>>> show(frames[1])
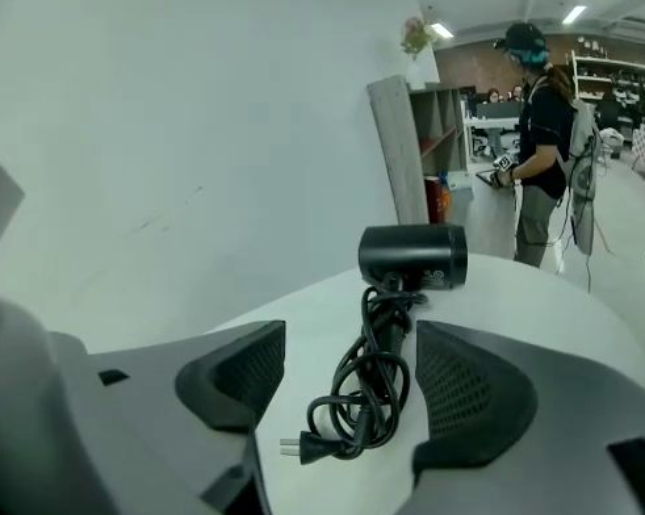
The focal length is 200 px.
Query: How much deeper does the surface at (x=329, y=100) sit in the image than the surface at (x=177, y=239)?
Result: The surface at (x=329, y=100) sits 10.7 cm further back.
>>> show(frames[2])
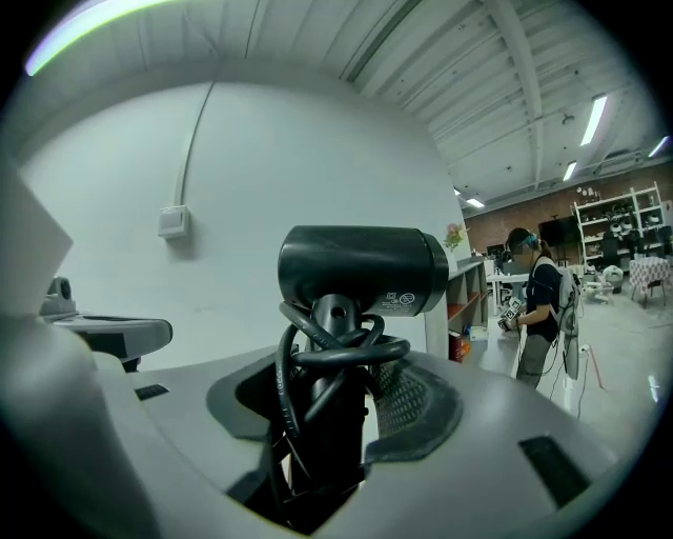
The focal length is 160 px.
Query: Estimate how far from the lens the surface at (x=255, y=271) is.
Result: It's about 45.4 cm away.
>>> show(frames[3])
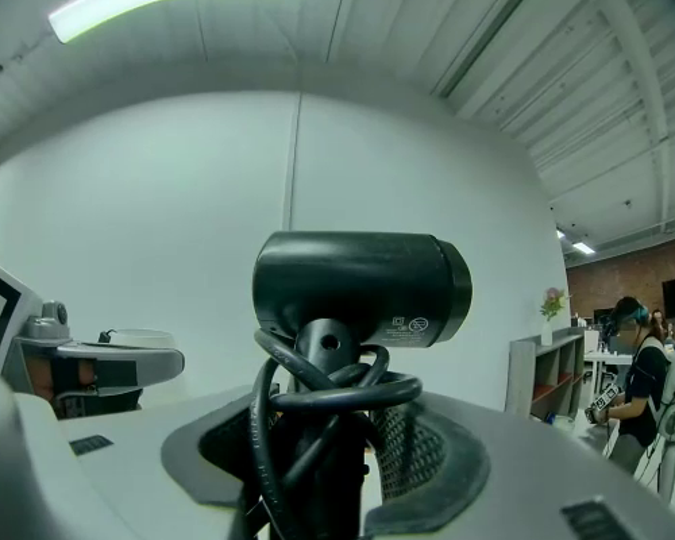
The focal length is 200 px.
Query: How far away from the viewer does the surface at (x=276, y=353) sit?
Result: I'd estimate 8.7 cm.
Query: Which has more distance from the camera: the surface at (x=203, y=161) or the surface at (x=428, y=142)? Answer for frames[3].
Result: That would be the surface at (x=428, y=142).
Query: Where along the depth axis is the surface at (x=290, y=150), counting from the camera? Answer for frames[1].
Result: Close to 39.9 cm.
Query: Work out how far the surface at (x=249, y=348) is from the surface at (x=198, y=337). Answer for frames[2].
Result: Somewhere around 15.7 cm.
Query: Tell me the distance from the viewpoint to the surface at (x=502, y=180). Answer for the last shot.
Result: Around 105.0 cm.
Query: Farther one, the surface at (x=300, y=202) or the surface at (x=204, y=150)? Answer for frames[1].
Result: Looks like the surface at (x=300, y=202).
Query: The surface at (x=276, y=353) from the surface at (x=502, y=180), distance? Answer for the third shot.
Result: Roughly 156.5 cm.
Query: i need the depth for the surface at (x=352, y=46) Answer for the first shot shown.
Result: Close to 39.9 cm.
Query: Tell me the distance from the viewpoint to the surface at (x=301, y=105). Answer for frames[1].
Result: I'd say 37.8 cm.
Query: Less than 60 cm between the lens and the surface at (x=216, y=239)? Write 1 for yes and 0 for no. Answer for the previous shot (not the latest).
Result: 1
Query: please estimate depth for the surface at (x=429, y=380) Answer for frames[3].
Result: Its depth is about 63.2 cm.
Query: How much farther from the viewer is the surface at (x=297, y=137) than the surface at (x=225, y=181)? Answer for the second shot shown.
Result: My estimate is 13.9 cm.
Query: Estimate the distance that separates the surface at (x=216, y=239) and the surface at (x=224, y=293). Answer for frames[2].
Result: Somewhere around 16.3 cm.
